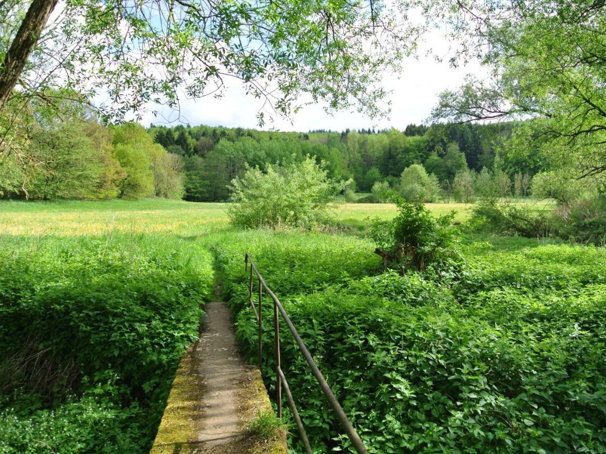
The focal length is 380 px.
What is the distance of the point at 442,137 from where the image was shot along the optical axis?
22133mm

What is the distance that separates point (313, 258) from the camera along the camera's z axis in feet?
37.0

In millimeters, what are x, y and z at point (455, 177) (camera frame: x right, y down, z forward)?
(25789, -8317, 63668)

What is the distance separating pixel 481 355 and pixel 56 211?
39.4 meters

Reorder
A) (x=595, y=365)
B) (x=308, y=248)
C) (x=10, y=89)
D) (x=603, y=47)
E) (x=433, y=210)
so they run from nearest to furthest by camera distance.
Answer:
(x=595, y=365) → (x=10, y=89) → (x=603, y=47) → (x=308, y=248) → (x=433, y=210)

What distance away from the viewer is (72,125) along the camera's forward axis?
11.6 m

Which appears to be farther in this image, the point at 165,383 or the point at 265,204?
the point at 265,204

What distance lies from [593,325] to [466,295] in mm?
2468

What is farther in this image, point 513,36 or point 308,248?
point 308,248

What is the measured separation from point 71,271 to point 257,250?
544 cm

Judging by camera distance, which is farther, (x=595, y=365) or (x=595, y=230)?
(x=595, y=230)

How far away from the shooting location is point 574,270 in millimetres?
9731

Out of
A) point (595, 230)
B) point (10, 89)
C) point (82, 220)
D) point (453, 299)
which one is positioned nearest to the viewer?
point (10, 89)

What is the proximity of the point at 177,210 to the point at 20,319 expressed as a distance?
39.7 m

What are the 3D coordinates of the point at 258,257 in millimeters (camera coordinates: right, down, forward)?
(-1347, 934, 11585)

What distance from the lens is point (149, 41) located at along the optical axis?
818 cm

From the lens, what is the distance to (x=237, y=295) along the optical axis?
8171mm

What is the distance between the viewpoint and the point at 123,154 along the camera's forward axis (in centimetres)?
5991

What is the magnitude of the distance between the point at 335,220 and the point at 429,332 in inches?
739

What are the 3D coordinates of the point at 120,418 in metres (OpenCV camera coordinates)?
(-2.44, 2.56, 5.13)

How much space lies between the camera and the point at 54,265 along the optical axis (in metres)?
9.47

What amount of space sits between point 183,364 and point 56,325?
2706mm

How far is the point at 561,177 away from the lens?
1881 cm
